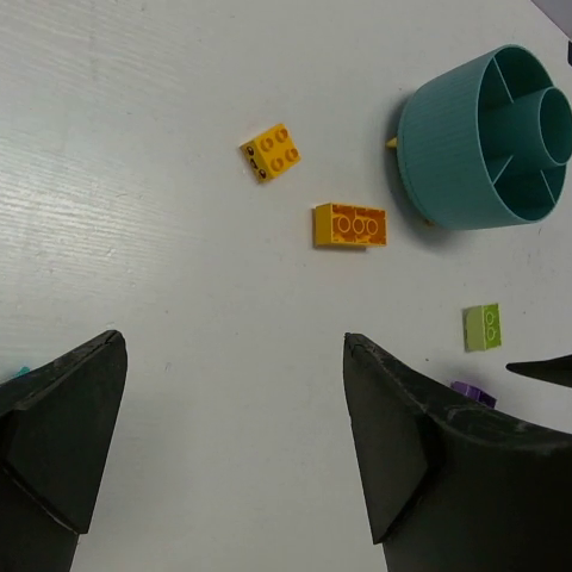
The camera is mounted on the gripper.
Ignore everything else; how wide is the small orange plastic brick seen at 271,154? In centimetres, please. 3.6
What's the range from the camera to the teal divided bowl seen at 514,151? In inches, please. 14.8
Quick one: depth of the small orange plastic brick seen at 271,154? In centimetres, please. 34.2
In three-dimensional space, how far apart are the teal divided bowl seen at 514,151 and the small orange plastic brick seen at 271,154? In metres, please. 0.202
